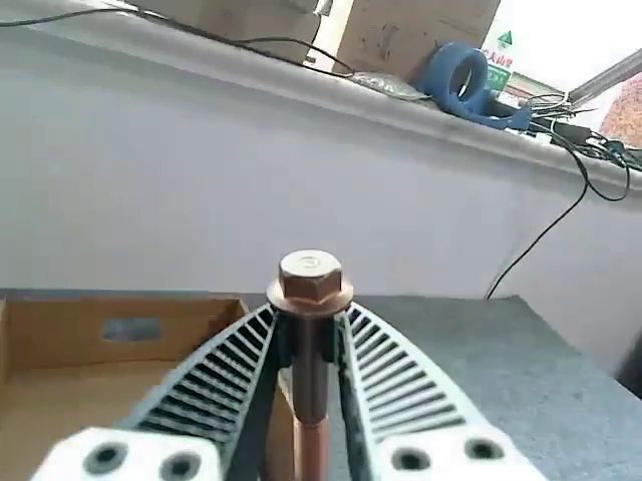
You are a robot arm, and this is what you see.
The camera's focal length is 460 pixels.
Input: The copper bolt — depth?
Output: Roughly 112mm from the viewpoint.
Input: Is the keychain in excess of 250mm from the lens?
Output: The camera can't see the keychain from here.
